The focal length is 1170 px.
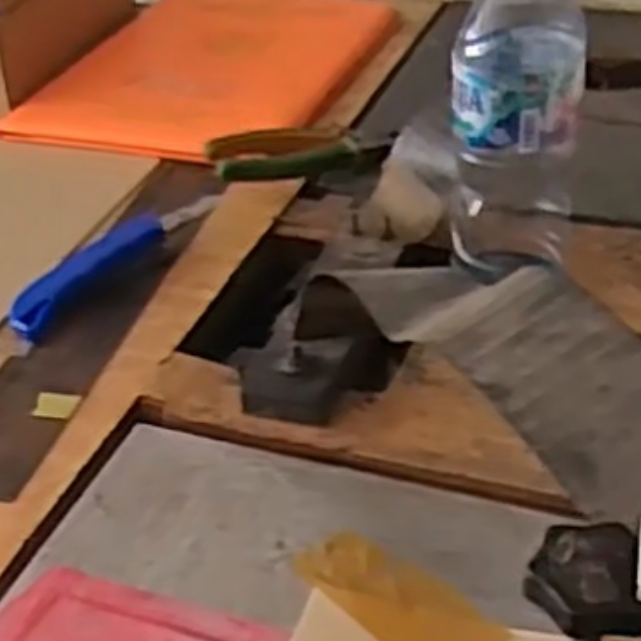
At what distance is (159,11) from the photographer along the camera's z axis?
1.155 metres

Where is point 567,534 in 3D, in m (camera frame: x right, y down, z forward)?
(0.067, 0.058, 0.320)

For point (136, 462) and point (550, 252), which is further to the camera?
point (550, 252)

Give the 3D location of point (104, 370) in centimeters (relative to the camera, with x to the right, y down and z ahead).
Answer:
(-12.6, 2.9, 67.7)

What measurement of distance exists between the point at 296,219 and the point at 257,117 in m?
0.156

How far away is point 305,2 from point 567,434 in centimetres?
82.3

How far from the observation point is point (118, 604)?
525mm

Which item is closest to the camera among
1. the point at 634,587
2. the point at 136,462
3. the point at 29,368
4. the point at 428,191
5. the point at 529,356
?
the point at 634,587

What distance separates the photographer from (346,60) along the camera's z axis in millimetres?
1056

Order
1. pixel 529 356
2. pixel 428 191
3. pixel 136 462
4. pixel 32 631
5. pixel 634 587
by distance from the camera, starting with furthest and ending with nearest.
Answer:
pixel 428 191
pixel 136 462
pixel 32 631
pixel 529 356
pixel 634 587

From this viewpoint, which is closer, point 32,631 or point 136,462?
point 32,631

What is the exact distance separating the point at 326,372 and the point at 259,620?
0.551 feet

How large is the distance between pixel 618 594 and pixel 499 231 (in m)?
0.422

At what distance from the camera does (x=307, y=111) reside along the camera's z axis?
97.7 centimetres

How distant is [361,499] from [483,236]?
7.71 inches

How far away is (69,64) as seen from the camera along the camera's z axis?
1053mm

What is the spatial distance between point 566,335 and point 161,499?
23.9 centimetres

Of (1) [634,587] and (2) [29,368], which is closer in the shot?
(1) [634,587]

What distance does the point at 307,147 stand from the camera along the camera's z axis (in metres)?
0.878

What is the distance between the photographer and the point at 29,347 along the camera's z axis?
70.6 centimetres

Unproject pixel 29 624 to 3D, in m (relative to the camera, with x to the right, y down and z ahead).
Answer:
(-0.132, 0.138, 0.516)

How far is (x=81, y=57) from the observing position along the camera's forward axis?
1077 mm

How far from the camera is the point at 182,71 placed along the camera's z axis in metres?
1.034
